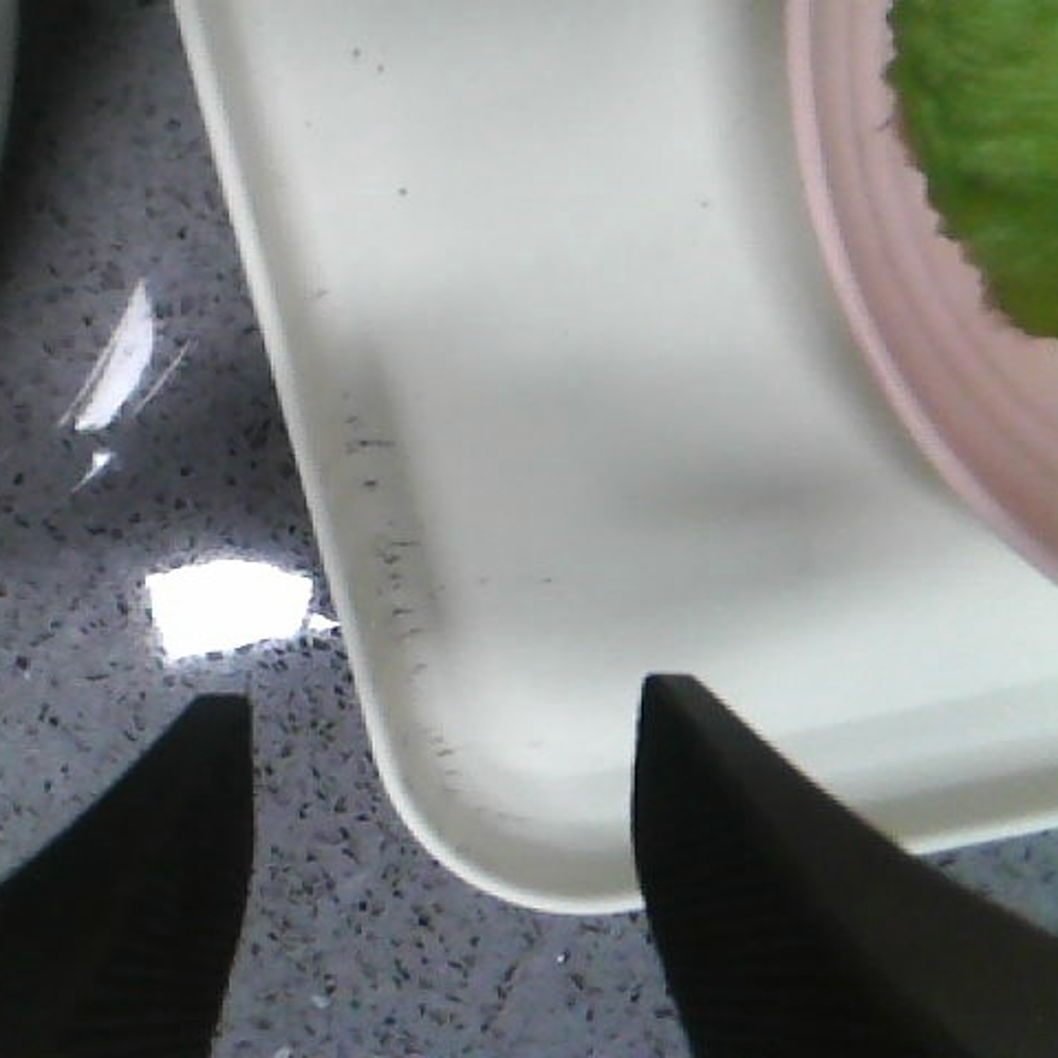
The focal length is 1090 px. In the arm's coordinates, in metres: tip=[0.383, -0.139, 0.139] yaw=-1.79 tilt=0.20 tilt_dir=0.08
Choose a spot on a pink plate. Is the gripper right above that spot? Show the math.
Pink plate: pixel (1052, 450)
Where the gripper would land: (452, 595)
Gap right in the image ≈ 0.094 m
Gap up in the image ≈ 0.026 m
Image right, in the arm's axes = (cos(yaw), sin(yaw)) = (cos(-1.79), sin(-1.79)) = (-0.217, -0.976)
Image up, in the arm's axes = (-sin(yaw), cos(yaw)) = (0.976, -0.217)
Move = gap right × image right + gap up × image up = 0.094 × (-0.217, -0.976) + 0.026 × (0.976, -0.217) = (0.005, -0.097) m
Target = tip + move = (0.383, -0.139) + (0.005, -0.097) = (0.388, -0.236) m
Length of the move = √(0.005² + (-0.097)²) = 0.097 m
Lined up (within 0.02 m)? 0.097 ≥ 0.02, so no
